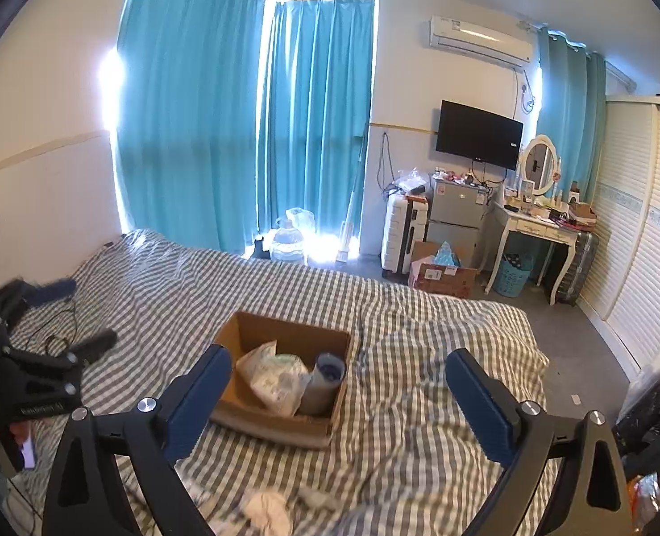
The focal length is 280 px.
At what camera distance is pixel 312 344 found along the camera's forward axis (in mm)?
492

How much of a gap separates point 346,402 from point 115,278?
0.814 metres

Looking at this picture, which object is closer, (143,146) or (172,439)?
(172,439)

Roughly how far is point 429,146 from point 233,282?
1.912m

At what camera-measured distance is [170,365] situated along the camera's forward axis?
0.473 m

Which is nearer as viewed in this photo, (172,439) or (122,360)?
(172,439)

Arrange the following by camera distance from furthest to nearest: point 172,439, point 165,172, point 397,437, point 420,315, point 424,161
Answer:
point 424,161 > point 165,172 > point 420,315 > point 397,437 > point 172,439

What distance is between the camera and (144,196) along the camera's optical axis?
1.145 m

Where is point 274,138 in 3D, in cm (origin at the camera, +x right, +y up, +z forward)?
(-50.4, 115.0, 223.3)

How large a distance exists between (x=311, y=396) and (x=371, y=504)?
0.633 feet

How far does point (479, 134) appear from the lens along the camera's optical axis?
5.734ft

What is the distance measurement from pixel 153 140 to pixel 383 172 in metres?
1.727

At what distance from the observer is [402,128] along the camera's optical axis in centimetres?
195.4

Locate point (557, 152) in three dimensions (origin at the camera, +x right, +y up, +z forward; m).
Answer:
(1.921, 0.998, 1.581)

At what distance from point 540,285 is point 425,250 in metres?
1.339

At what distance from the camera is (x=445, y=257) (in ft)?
5.558

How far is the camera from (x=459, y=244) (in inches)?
75.04

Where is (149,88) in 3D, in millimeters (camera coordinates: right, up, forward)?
(-906, 893, 925)

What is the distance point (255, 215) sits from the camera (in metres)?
2.395

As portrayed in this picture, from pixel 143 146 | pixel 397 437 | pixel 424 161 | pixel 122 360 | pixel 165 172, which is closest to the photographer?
pixel 397 437

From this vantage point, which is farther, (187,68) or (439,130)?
(439,130)

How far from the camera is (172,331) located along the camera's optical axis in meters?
0.548

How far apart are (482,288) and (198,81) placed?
253.5 centimetres
